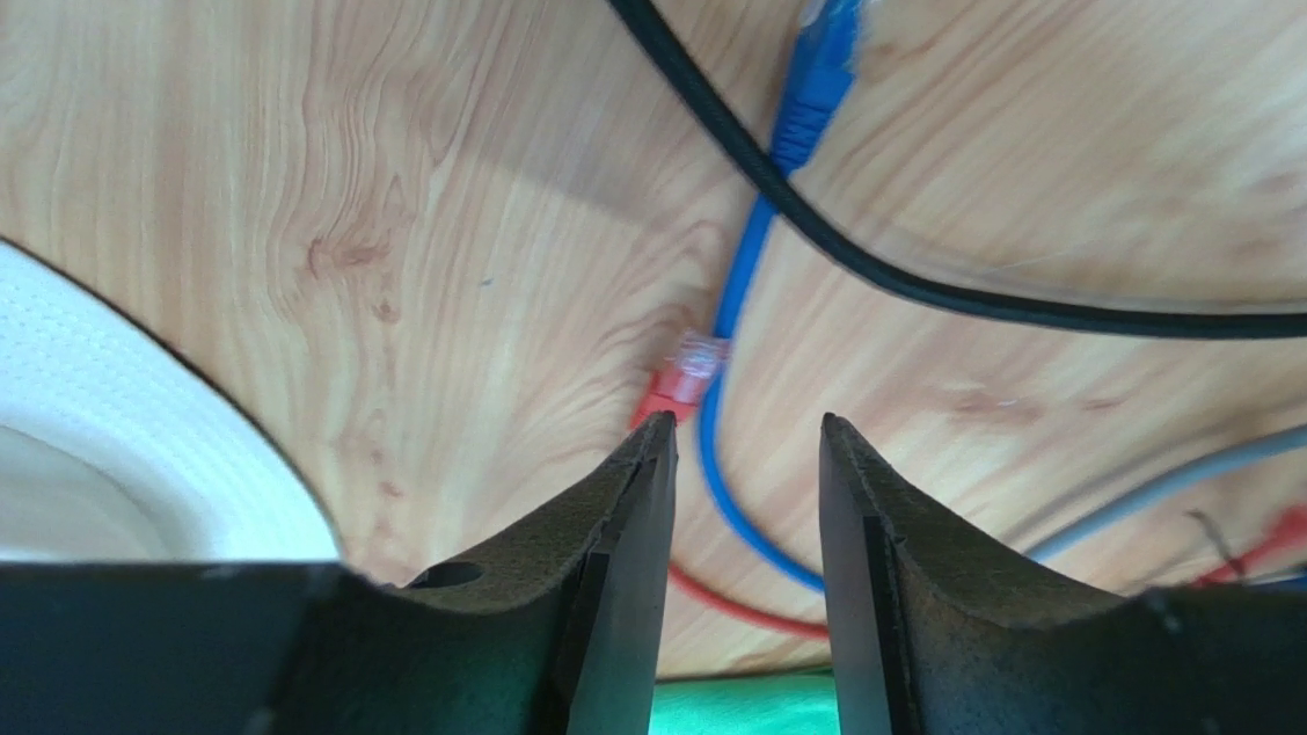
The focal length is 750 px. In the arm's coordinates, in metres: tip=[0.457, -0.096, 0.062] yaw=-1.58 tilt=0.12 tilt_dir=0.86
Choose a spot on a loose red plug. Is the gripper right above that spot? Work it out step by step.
Loose red plug: at (688, 376)
Spot straight below the gripper: (768, 269)
Error right in the picture ≈ -0.021 m
Error up in the picture ≈ -0.036 m
Picture right, in the arm's axes = (cos(yaw), sin(yaw)) = (cos(-1.58), sin(-1.58)) = (-0.009, -1.000)
Picture up, in the arm's axes = (-sin(yaw), cos(yaw)) = (1.000, -0.009)
Move = error right × picture right + error up × picture up = -0.021 × (-0.009, -1.000) + (-0.036) × (1.000, -0.009) = (-0.036, 0.021) m
Goal = tip + move = (0.457, -0.096) + (-0.036, 0.021) = (0.421, -0.075) m
Distance to move = √((-0.036)² + 0.021²) = 0.042 m
Lined up (within 0.02 m)? 0.042 ≥ 0.02, so no
